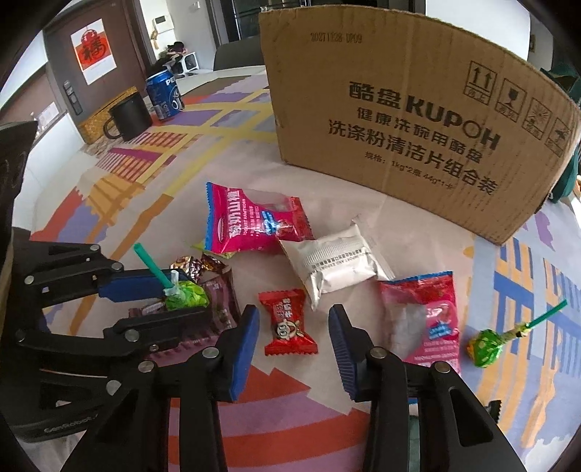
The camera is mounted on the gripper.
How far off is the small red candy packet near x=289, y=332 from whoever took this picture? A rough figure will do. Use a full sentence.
Measured from the camera, the small red candy packet near x=289, y=332 is 0.11 m away.
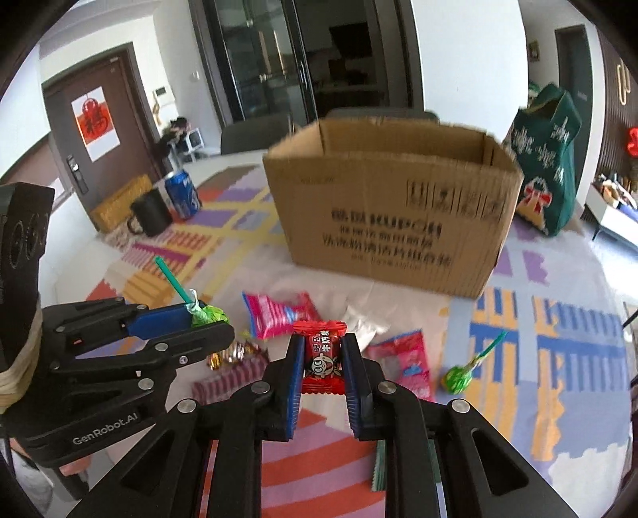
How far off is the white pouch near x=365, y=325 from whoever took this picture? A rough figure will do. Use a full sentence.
Measured from the camera, the white pouch near x=365, y=325 is 0.21 m away.
